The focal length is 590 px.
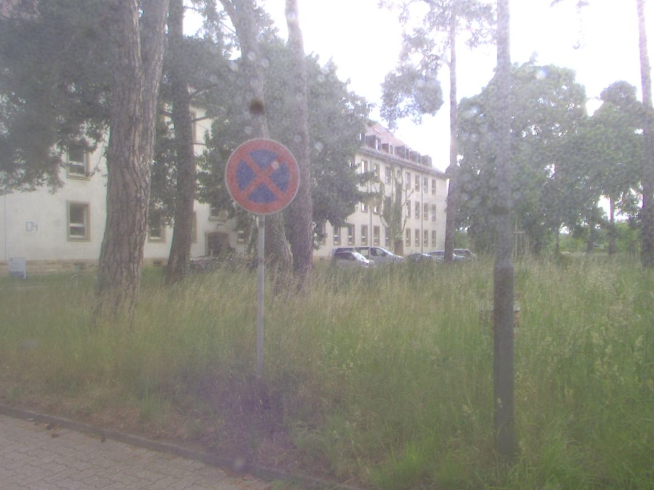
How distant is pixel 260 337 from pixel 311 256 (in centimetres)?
712

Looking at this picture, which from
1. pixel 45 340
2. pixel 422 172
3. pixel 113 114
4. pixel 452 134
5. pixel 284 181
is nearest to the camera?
pixel 284 181

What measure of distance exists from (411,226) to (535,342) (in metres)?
71.5

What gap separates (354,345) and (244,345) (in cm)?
129

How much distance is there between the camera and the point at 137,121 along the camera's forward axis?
730 centimetres

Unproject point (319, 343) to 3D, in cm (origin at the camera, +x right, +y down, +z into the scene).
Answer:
(-6, 75, 462)

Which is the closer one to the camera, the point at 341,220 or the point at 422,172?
the point at 341,220

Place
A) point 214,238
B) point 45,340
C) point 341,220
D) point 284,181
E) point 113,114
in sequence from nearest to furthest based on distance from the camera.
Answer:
1. point 284,181
2. point 45,340
3. point 113,114
4. point 341,220
5. point 214,238

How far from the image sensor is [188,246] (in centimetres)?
1827

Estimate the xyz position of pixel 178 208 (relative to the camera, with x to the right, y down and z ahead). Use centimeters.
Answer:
(-371, -87, 1464)

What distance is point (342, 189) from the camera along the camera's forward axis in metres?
31.0

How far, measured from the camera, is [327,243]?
5752 cm

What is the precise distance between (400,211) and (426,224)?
8.77m

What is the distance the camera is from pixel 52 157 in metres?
10.1

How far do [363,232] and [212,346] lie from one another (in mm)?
60265

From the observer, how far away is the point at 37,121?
9.51m

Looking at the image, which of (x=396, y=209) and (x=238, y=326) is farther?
(x=396, y=209)

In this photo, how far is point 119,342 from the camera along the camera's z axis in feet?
19.5

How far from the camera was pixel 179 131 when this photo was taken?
53.7ft

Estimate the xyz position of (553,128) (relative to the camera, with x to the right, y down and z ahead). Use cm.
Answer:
(2070, -1020, 5367)

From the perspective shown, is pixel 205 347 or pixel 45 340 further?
pixel 45 340

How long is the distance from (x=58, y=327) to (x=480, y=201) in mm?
42314

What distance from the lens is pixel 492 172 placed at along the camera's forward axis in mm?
47571
